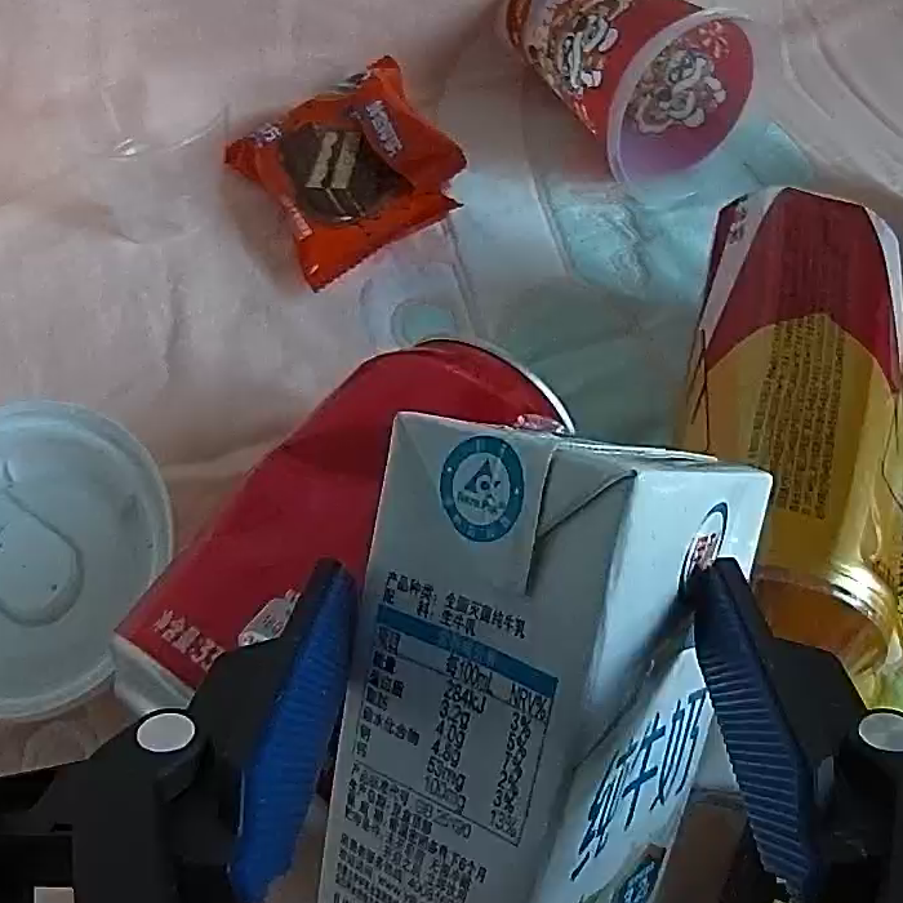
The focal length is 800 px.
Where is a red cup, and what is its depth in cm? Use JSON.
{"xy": [639, 72], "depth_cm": 27.4}
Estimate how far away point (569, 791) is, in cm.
9.6
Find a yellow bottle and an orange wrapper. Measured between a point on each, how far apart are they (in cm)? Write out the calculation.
Yellow bottle: at (806, 421), depth ≈ 18.0 cm
Orange wrapper: at (342, 169), depth ≈ 27.7 cm
Gap in the image plane ≈ 15.8 cm
Depth gap = 27.7 - 18.0 = 9.7 cm
Straight-line distance = sqrt(gap in the image plane^2 + depth gap^2) = sqrt(15.8^2 + 9.7^2) = 18.5 cm
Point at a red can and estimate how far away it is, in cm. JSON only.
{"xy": [316, 498], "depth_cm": 15.2}
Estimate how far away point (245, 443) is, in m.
0.226
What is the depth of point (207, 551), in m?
0.144
